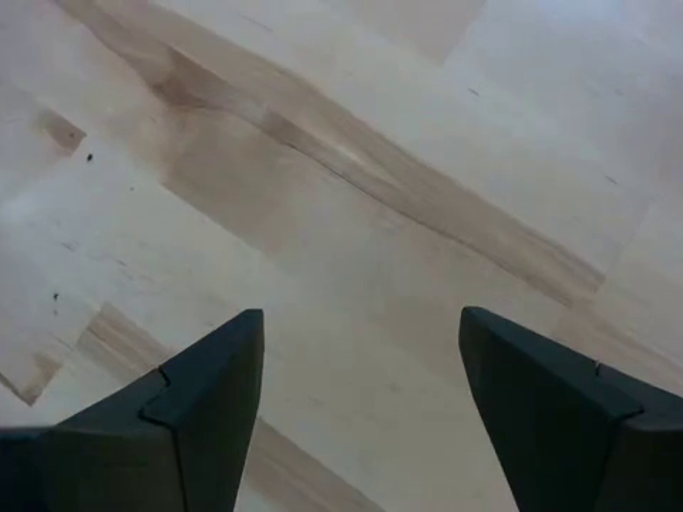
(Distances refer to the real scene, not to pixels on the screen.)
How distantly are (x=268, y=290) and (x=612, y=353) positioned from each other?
112mm

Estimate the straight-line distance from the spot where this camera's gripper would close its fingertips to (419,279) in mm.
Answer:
50

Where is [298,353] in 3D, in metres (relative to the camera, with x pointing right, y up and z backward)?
(-0.014, -0.032, -0.153)

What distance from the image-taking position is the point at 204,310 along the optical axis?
0.156 m

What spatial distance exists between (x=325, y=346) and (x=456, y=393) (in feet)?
0.146

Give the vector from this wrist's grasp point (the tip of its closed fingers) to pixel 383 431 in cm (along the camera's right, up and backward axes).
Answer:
(0.6, -3.8, -3.8)

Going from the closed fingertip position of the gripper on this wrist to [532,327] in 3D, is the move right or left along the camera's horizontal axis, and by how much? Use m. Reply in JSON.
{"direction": "right", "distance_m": 0.054}

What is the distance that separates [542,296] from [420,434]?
0.195 feet

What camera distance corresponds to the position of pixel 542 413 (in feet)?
0.250

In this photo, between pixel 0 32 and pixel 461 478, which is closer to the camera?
pixel 461 478

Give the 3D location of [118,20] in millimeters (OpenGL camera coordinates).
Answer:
(-85, 90, -172)

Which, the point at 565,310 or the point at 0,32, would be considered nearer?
the point at 565,310

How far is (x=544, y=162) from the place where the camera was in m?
0.157

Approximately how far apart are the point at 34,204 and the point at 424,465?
0.163m

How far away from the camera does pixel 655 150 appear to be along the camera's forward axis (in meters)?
0.156

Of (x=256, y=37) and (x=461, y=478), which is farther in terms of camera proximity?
(x=256, y=37)

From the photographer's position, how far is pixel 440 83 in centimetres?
16.3

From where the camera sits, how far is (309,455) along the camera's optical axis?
0.485 ft

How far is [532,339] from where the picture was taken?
0.089 metres

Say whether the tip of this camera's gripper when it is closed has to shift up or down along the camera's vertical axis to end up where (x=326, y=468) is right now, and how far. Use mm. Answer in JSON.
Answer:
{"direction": "down", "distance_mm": 49}

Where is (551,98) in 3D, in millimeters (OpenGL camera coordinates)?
(72, 54, -160)

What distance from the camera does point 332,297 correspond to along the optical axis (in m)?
0.155

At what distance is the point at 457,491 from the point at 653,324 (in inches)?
3.21

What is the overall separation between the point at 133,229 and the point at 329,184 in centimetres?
7.1

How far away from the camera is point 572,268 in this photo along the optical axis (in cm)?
15.3
